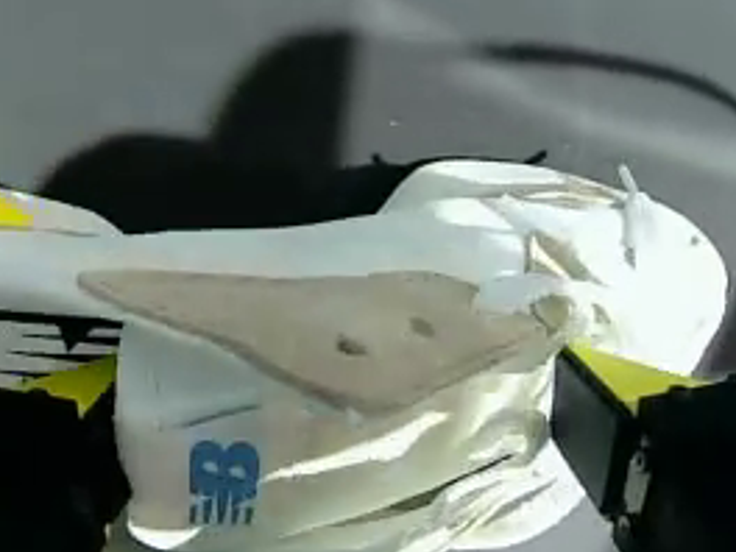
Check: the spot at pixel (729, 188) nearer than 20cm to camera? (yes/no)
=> No
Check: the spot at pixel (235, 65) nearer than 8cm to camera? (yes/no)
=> No
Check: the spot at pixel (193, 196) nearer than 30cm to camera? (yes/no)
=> Yes
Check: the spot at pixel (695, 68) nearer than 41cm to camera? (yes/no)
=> Yes
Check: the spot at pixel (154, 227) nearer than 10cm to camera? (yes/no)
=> No
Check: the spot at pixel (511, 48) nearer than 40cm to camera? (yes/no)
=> Yes
